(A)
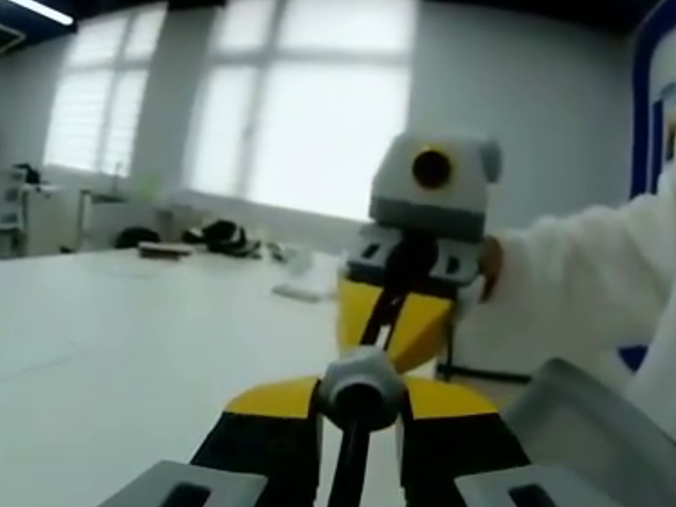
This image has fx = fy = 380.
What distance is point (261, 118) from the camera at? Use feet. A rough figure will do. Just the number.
9

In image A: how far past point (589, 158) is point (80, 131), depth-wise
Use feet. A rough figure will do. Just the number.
3

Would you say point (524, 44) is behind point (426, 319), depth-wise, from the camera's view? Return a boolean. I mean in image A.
true

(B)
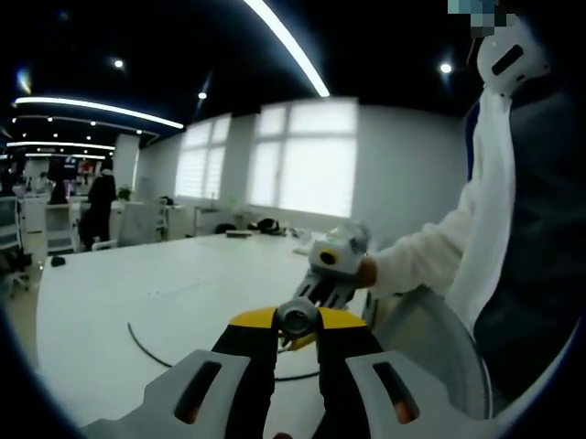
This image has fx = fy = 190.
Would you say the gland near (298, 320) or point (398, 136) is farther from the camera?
point (398, 136)

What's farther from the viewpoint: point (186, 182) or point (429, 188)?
point (186, 182)

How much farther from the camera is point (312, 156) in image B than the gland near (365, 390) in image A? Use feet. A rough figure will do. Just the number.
8

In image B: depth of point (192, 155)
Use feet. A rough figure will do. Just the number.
12

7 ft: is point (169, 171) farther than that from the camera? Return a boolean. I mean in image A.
true

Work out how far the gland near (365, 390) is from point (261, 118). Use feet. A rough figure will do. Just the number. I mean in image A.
9

